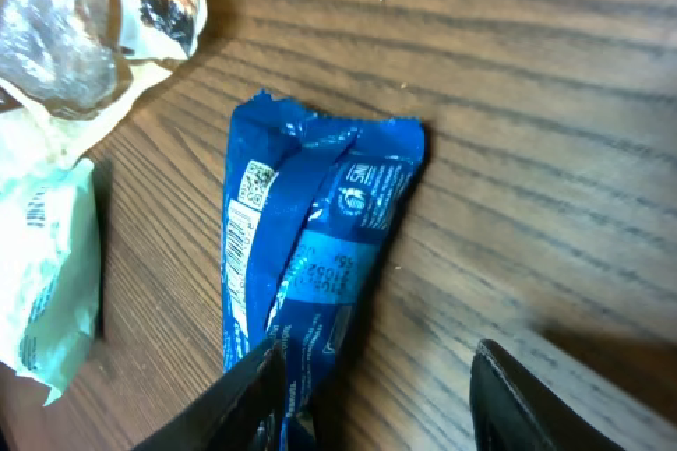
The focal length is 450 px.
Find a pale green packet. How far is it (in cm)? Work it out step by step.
Location: (39, 243)
Endpoints: (39, 178), (39, 381)
Span in pixels = 381 - 178 = 203 px
Real span ≈ 10.5 cm
Depth = focal length × real span / span in pixels = 450 × 10.5 / 203 = 23.3 cm
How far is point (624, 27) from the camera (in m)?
0.09
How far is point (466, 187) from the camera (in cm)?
11.5
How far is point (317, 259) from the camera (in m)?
0.11
